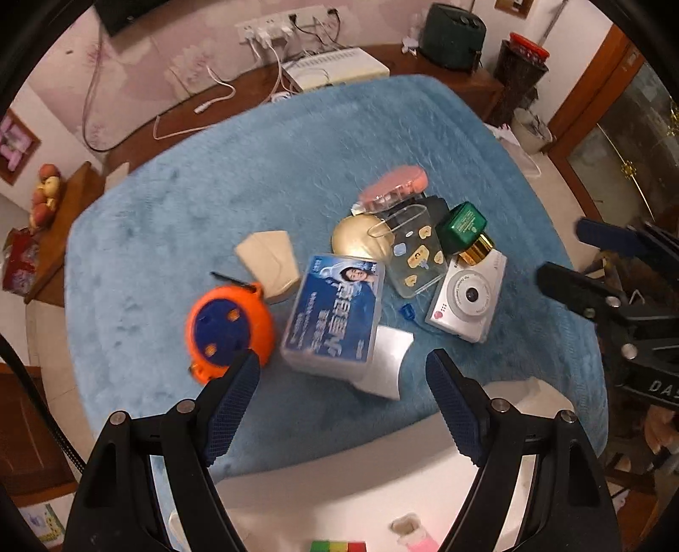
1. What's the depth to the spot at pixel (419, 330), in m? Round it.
0.21m
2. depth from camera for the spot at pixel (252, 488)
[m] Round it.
0.15m
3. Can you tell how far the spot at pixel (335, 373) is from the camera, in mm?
158mm
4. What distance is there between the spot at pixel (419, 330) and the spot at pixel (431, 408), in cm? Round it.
7cm
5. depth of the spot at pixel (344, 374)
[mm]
158mm
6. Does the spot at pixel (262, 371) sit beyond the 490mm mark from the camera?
No
